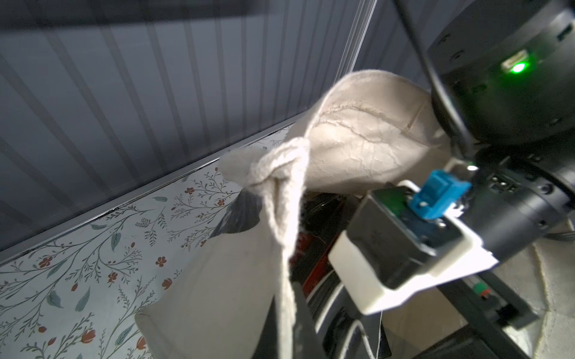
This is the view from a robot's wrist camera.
[request] How far is the point at (60, 305) from where the picture was taken? (Unit: cm) Leave out the unit.
[reply] 30.1
[request] For this image, is the point at (92, 211) less than 90 cm away from the camera? Write 1 for yes and 0 for no.
[reply] 1
[request] What's the z-distance of the point at (189, 238) from the camera? (Unit: cm) Leave out the unit.
[reply] 38.8
[request] Can you estimate how far the point at (189, 238) is from the point at (523, 35)? (Unit: cm) Leave out the unit.
[reply] 45.1
[request] Pick the farther one: the point at (380, 215) or the point at (78, 112).
[reply] point at (78, 112)
[request] Compute the depth of the point at (268, 40) in camera coordinates. (Unit: cm) Leave out the unit.
[reply] 45.0
